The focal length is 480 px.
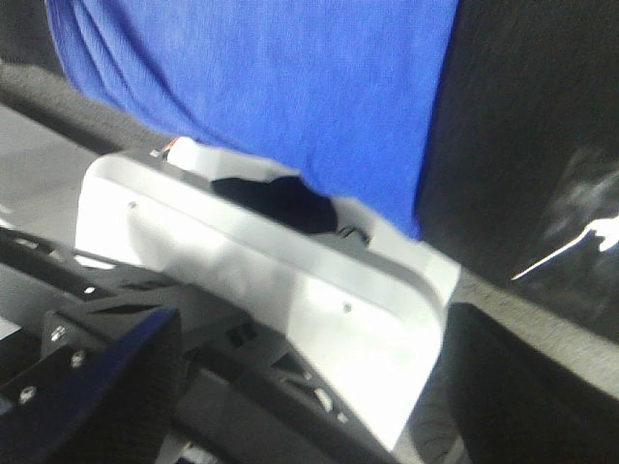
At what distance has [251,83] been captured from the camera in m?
0.280

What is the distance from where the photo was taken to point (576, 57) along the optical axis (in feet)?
0.730

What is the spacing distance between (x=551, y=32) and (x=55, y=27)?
0.290 m

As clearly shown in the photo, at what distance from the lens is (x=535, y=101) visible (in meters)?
0.235

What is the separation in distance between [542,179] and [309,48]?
0.452 feet

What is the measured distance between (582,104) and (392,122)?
89 mm

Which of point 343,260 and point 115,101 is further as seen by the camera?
point 343,260

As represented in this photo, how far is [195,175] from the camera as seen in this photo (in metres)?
0.603

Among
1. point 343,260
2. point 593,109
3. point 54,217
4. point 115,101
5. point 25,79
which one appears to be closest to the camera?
point 593,109

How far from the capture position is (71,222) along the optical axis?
88.6cm

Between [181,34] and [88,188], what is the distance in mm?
349

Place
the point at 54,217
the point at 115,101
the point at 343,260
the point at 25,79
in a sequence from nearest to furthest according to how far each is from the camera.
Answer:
the point at 115,101 → the point at 343,260 → the point at 54,217 → the point at 25,79

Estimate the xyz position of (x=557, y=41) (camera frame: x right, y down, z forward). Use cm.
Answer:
(11.3, -8.0, 22.3)

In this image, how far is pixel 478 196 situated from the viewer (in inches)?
10.18

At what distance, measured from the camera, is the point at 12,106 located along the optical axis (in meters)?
1.270

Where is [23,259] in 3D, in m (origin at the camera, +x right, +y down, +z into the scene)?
(-0.240, 0.037, 0.411)

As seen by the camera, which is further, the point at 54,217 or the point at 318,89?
the point at 54,217

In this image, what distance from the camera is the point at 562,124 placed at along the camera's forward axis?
0.234 metres

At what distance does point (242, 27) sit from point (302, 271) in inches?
11.43

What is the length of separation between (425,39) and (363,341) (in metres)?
0.343

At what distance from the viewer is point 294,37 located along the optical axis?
0.262 meters

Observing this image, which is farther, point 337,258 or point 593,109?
point 337,258

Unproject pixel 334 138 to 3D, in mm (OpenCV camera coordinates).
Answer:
(14, -43, 273)
